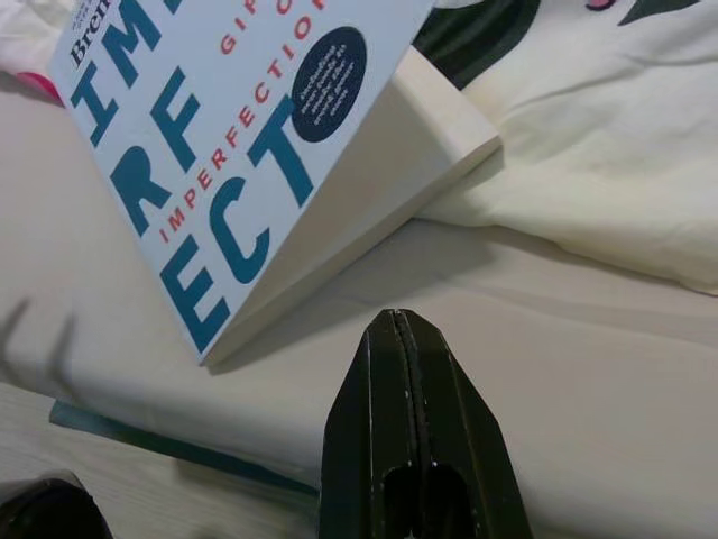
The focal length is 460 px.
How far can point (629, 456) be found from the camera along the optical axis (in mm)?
133

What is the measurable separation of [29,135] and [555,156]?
253 mm

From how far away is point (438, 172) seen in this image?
17.0 centimetres

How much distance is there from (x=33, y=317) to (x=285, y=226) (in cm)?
13.2

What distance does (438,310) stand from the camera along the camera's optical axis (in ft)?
0.525

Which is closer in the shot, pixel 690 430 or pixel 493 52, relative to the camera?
pixel 690 430

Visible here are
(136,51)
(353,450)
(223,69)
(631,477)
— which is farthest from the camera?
(136,51)

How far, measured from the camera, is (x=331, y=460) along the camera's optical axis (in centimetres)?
6.8

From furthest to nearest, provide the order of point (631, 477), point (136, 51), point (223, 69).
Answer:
point (136, 51), point (223, 69), point (631, 477)

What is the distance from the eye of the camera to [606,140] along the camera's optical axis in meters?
0.149

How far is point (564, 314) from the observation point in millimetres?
152

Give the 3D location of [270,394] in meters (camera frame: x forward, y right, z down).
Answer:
(0.163, -0.031, 0.044)

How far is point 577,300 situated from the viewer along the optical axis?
0.501ft

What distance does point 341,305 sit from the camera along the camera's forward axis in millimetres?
169

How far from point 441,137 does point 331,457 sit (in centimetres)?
13.2

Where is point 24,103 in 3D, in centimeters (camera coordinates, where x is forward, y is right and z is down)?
(25.2, -18.1, -8.8)

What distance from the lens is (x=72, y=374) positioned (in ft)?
0.611

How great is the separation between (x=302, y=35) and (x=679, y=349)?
0.489 ft

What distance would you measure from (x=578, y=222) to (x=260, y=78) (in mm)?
112

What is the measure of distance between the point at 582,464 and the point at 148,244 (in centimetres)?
16.9

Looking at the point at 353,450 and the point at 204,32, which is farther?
the point at 204,32

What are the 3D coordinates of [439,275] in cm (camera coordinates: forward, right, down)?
(16.5, 2.8, 0.3)
